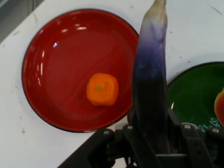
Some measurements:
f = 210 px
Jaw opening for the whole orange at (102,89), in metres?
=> 0.059 metres
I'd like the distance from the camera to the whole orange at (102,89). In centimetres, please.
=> 37.5 centimetres
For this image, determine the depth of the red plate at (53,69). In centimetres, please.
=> 44.3 centimetres
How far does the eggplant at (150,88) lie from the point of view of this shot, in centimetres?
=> 15.0 centimetres
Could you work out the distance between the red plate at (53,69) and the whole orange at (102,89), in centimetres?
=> 13.2 centimetres
